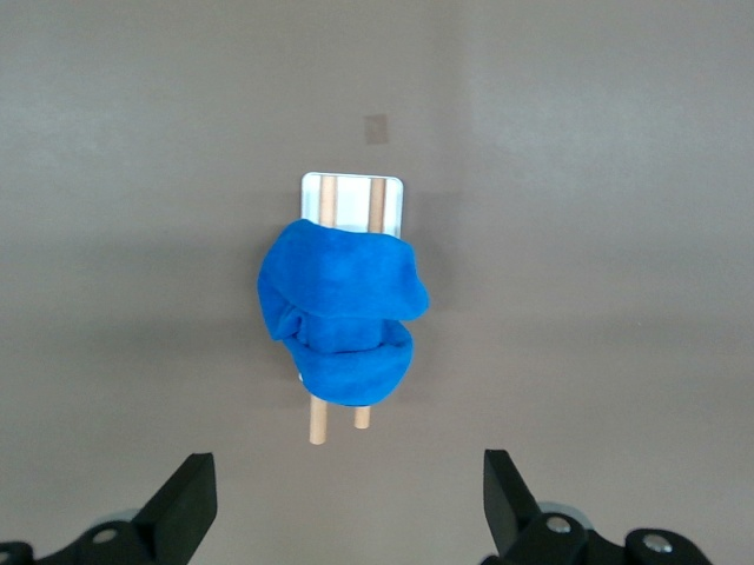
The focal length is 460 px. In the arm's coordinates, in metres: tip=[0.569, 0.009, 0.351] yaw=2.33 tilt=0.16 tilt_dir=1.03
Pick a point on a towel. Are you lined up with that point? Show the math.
Towel: at (336, 288)
Going straight down, the gripper lands at: (356, 299)
Error right in the picture ≈ -0.016 m
Error up in the picture ≈ 0.011 m
Picture right, in the arm's axes = (cos(yaw), sin(yaw)) = (cos(2.33), sin(2.33)) = (-0.688, 0.725)
Picture up, in the arm's axes = (-sin(yaw), cos(yaw)) = (-0.725, -0.688)
Move = error right × picture right + error up × picture up = -0.016 × (-0.688, 0.725) + 0.011 × (-0.725, -0.688) = (0.003, -0.019) m
Target = tip + move = (0.569, 0.009) + (0.003, -0.019) = (0.572, -0.010) m
Distance to move = √(0.003² + (-0.019)²) = 0.019 m
Lined up (within 0.02 m)? 0.019 < 0.02, so yes
